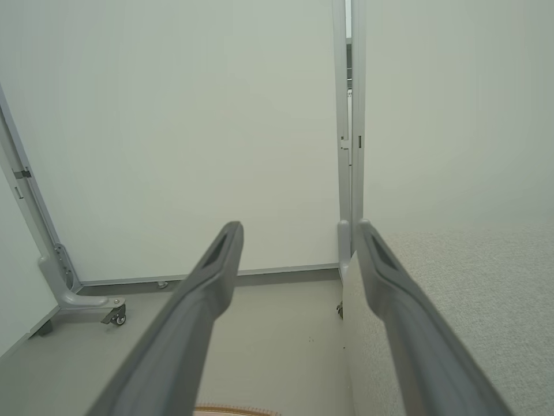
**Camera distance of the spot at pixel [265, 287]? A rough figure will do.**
1005 millimeters

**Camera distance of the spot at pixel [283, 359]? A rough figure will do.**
719 millimeters

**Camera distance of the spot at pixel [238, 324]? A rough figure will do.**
854 millimeters

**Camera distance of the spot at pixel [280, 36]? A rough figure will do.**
732 millimeters

